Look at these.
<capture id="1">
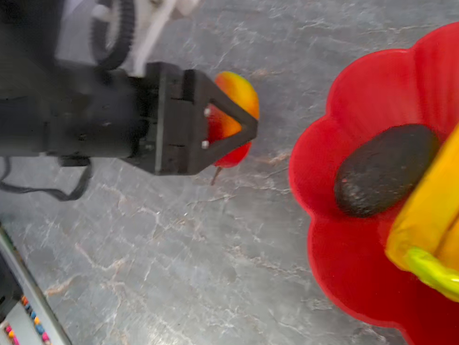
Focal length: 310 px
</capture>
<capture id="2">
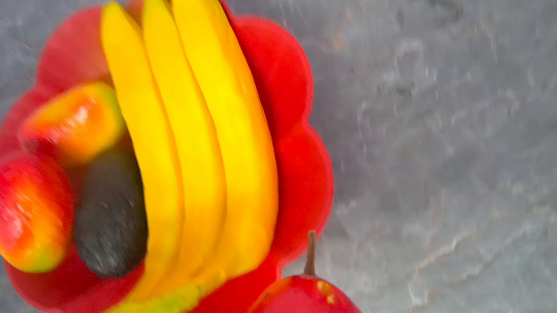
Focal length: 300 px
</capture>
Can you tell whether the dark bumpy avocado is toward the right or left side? left
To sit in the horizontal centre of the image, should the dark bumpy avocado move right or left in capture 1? left
